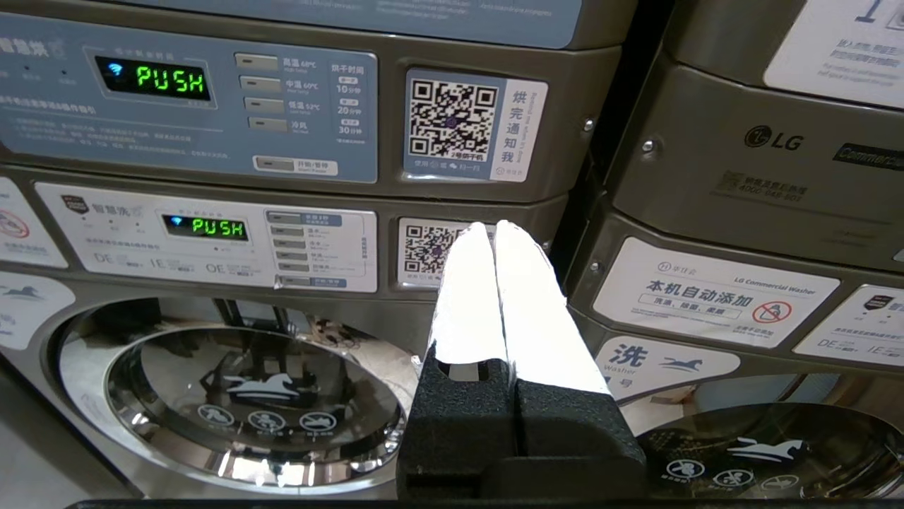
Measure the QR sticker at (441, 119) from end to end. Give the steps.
True span ≈ 6.1 cm
Edges: (410, 116), (493, 124)
Span in pixels = √((493 - 410)² + (124 - 116)²) = 83 px
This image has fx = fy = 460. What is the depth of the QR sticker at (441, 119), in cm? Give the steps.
Depth = focal length × true span / span in pixels = 460 × 6.1 / 83 = 33.8 cm
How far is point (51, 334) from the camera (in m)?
0.52
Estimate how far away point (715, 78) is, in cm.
30.7
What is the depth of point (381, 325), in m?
0.50
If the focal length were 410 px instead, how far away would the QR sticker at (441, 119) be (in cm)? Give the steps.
Depth = focal length × true span / span in pixels = 410 × 6.1 / 83 = 30.1 cm
